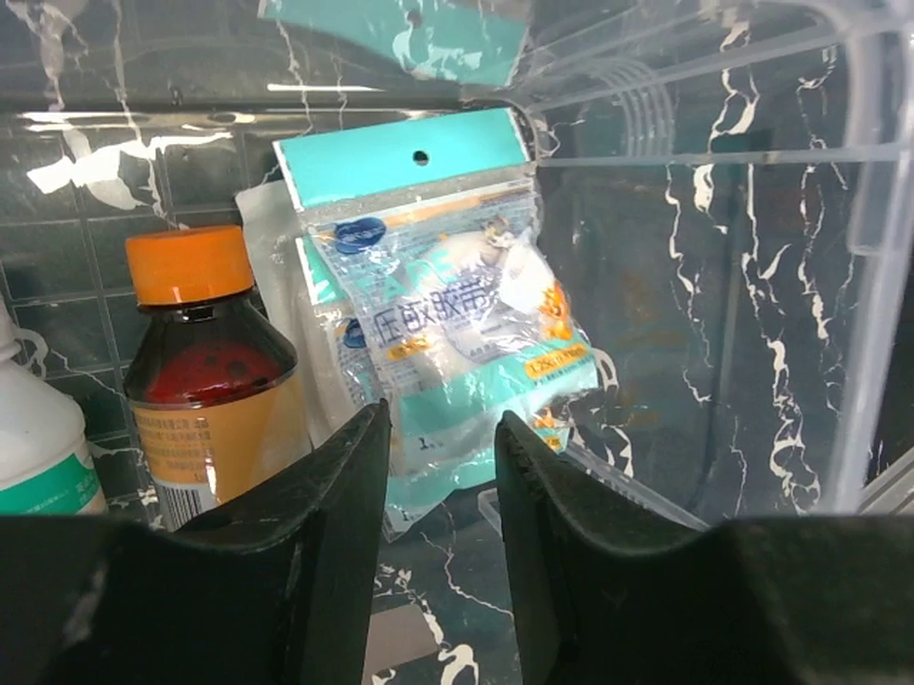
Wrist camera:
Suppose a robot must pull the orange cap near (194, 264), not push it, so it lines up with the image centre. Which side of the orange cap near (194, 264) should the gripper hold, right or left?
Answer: right
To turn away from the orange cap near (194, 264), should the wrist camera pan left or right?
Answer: right
